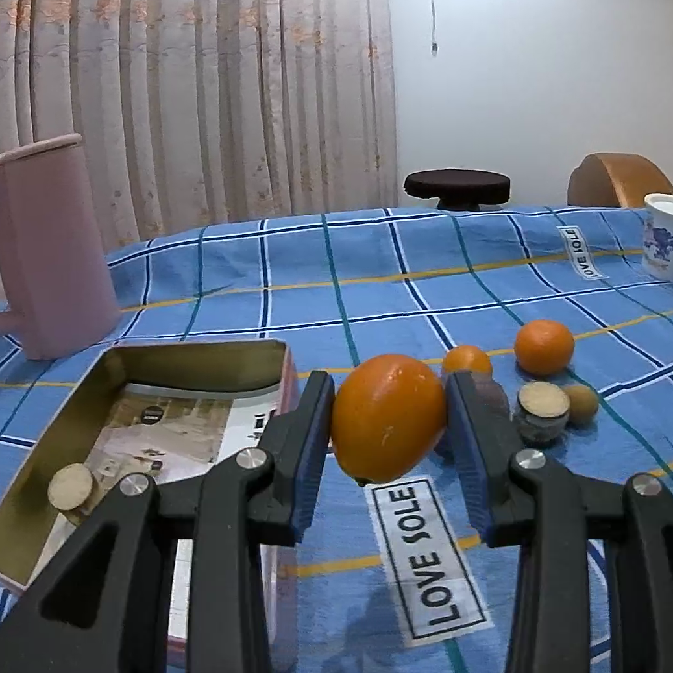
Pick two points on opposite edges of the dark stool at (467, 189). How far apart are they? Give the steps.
True size ≈ 59.7 cm
Edges: (403, 189), (510, 189)
Size in the image = 510 - 403 = 107 px
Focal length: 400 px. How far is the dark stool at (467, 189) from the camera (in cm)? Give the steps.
Depth = focal length · true size / size in the image = 400 · 59.7 / 107 = 223.2 cm
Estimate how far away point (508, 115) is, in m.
2.39
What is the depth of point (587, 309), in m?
0.37
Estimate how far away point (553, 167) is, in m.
2.42
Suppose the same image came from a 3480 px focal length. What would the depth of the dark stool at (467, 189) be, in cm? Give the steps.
Depth = focal length · true size / size in the image = 3480 · 59.7 / 107 = 1941.6 cm
